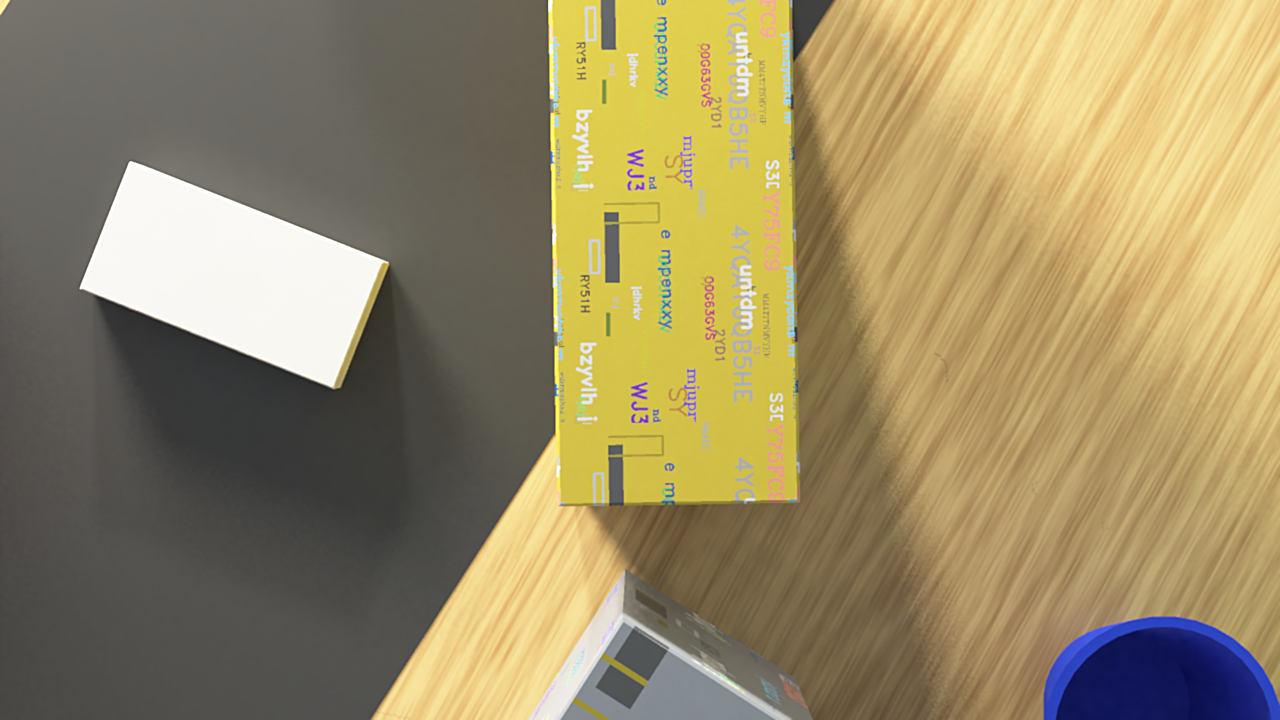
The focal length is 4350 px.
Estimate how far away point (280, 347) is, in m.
1.283
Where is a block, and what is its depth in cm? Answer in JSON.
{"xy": [234, 276], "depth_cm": 128.3}
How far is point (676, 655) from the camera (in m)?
1.097
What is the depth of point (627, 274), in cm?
110.8
